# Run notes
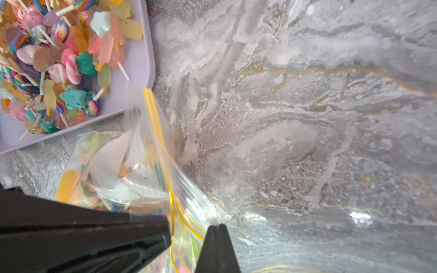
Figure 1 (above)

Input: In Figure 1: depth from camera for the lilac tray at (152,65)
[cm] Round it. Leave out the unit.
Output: 15
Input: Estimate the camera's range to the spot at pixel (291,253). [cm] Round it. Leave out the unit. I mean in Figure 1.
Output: 12
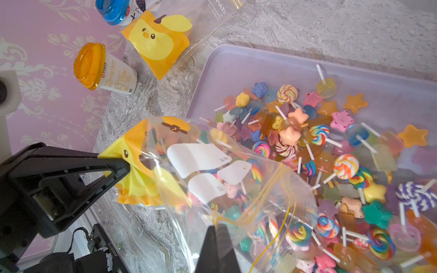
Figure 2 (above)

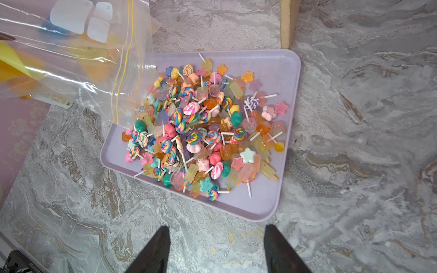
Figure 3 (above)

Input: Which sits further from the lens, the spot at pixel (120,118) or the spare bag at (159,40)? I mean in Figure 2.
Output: spot at pixel (120,118)
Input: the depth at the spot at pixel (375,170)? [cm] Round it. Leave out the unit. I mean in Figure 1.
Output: 10
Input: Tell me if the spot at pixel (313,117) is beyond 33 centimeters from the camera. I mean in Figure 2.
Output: No.
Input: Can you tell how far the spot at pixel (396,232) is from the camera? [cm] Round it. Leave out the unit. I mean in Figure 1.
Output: 10
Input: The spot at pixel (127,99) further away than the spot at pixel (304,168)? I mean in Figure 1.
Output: Yes.
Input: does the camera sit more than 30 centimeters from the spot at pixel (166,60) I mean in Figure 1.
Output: No.
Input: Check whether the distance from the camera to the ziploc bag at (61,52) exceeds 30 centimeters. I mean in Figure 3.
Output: No.
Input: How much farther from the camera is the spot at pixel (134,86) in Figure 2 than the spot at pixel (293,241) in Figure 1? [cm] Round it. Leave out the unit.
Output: 33
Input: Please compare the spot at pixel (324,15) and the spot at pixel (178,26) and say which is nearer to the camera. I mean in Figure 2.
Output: spot at pixel (324,15)
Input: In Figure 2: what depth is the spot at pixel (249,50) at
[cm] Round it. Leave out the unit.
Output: 28
